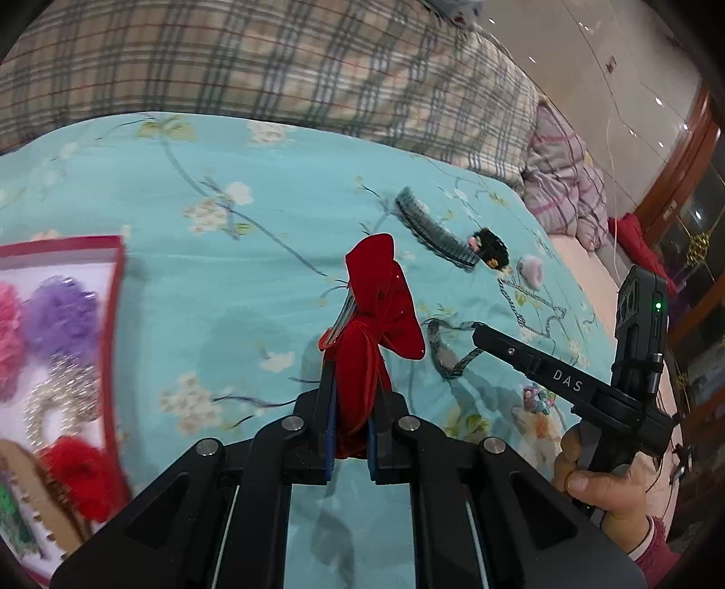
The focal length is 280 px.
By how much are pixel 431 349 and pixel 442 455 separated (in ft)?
0.647

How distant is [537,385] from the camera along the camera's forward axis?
25.9cm

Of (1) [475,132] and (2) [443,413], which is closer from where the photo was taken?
(2) [443,413]

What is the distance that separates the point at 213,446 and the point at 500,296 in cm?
35.4

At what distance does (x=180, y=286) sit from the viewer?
8.16 inches

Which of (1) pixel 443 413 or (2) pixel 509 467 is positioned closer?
(2) pixel 509 467

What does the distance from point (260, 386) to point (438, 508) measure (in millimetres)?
174

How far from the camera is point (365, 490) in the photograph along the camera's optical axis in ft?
0.552

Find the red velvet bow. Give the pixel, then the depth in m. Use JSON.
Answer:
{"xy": [376, 326], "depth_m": 0.140}

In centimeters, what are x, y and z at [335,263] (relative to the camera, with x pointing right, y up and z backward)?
(-1.4, 3.4, -27.5)

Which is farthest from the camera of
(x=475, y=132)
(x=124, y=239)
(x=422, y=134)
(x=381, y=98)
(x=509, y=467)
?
(x=475, y=132)

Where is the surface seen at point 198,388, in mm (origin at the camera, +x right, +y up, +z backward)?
(-107, -65, -172)

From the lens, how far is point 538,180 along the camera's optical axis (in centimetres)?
57.6

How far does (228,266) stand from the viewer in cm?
23.6

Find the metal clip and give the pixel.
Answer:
(339, 324)

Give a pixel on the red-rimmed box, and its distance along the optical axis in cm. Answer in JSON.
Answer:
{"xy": [108, 317], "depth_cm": 14.4}

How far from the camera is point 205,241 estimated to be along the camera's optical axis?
23.5 centimetres

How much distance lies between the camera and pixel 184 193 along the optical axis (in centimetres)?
23.6

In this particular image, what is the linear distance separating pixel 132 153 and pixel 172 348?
22.4 cm

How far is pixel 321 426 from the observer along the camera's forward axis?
0.077 m
